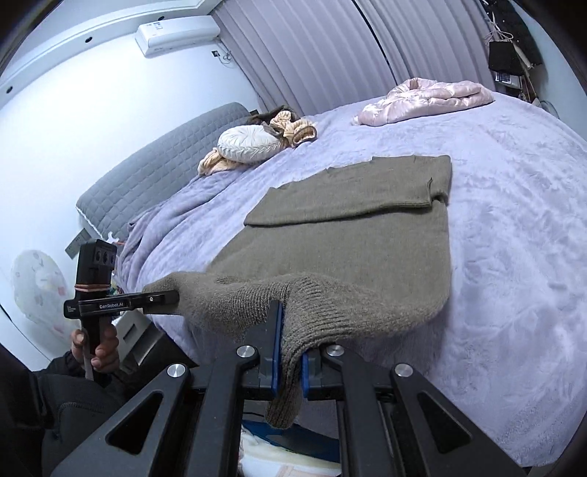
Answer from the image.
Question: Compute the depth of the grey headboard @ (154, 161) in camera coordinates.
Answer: 122.1 centimetres.

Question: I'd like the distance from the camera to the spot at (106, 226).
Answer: 98.8 centimetres.

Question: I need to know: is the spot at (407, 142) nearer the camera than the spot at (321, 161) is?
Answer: Yes.

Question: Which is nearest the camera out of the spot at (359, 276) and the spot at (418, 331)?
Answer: The spot at (418, 331).

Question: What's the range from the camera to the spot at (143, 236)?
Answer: 88.2 centimetres.

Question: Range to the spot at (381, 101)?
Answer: 89.6 centimetres.

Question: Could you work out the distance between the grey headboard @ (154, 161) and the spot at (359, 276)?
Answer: 150.4 centimetres.

